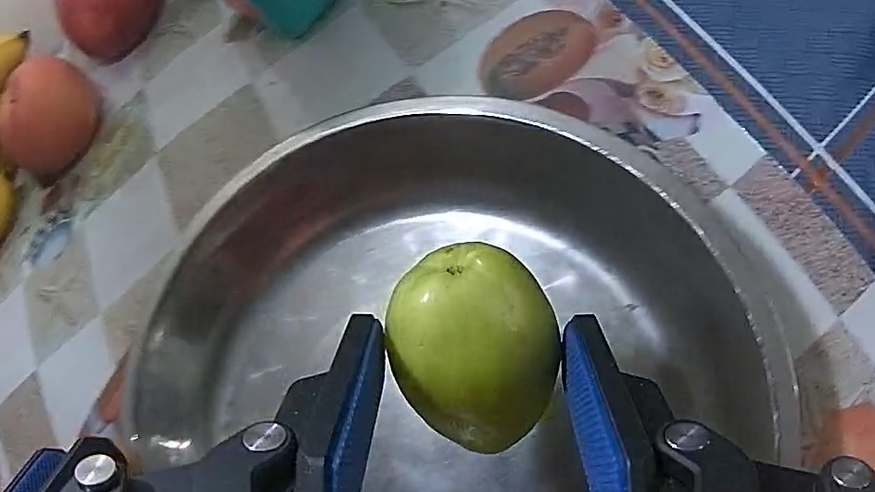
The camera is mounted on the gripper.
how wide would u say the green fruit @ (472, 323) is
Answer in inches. 1.4
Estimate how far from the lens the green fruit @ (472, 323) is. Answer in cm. 10.8
